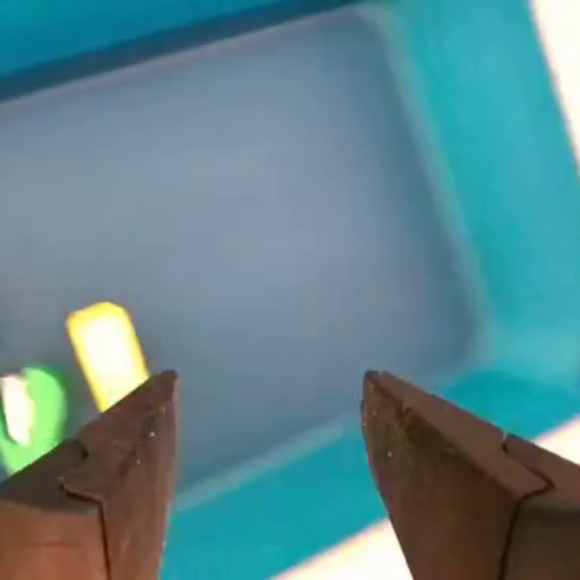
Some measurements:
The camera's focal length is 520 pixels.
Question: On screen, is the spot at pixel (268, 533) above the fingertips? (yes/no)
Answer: no

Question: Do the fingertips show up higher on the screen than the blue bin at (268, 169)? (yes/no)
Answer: no

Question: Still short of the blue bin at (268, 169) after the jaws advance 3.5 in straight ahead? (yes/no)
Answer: yes

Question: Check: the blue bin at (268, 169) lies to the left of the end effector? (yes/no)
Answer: no

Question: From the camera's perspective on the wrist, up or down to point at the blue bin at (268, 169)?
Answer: up

